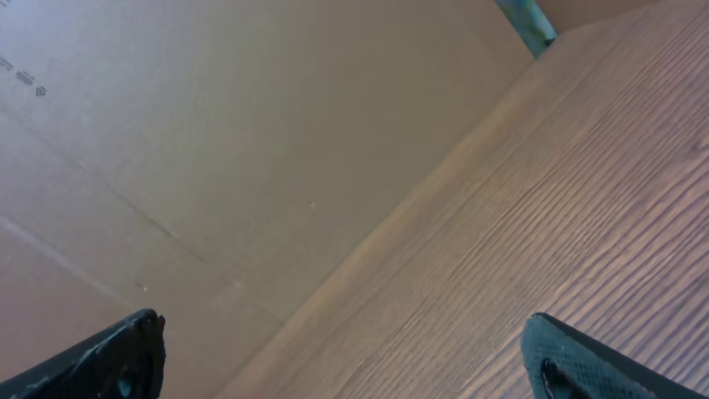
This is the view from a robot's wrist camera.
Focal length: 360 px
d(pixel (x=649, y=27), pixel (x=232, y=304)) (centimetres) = 72.7
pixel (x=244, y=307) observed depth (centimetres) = 63.1
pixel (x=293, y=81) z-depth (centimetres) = 57.2
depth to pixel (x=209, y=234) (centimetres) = 59.5
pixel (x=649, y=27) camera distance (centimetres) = 44.3
